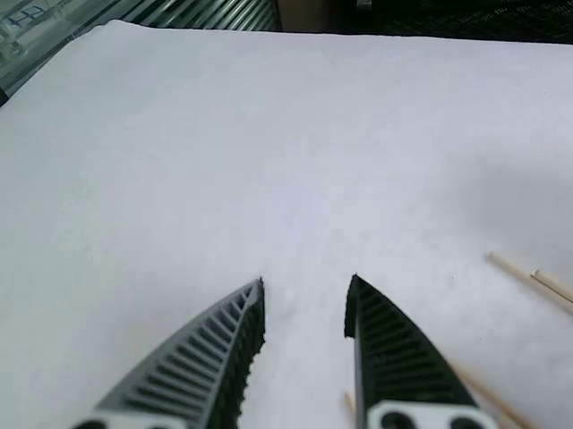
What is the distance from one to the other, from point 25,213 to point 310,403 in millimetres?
319

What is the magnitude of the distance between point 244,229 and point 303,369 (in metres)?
0.117

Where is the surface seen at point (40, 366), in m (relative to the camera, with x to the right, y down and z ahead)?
(-0.166, 0.102, 0.272)

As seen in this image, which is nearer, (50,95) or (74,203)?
(74,203)

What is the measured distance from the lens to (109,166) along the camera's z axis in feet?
1.284

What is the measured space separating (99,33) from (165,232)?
16.61 inches

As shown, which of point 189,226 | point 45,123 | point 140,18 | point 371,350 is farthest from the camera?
point 140,18

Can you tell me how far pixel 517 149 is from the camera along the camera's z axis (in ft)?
0.997

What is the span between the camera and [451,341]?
230mm

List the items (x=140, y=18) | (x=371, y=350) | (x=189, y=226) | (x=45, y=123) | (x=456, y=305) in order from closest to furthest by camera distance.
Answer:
(x=371, y=350) → (x=456, y=305) → (x=189, y=226) → (x=45, y=123) → (x=140, y=18)

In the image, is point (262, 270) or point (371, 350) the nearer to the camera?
point (371, 350)

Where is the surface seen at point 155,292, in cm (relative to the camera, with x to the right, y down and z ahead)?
(-9.5, 5.5, 29.1)

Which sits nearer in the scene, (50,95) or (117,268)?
(117,268)

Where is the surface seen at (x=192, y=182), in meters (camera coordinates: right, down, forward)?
(-0.084, -0.029, 0.354)

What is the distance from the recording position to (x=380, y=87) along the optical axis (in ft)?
1.250

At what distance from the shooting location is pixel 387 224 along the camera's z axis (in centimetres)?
28.6

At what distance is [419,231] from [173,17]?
0.678m

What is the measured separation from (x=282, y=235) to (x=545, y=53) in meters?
0.293

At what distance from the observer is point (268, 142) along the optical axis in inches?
14.37

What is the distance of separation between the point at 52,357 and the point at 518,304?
30.1 cm

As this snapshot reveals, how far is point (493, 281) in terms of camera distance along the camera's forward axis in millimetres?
248

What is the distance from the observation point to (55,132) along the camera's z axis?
1.481 ft

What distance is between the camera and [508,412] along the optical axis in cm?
20.4
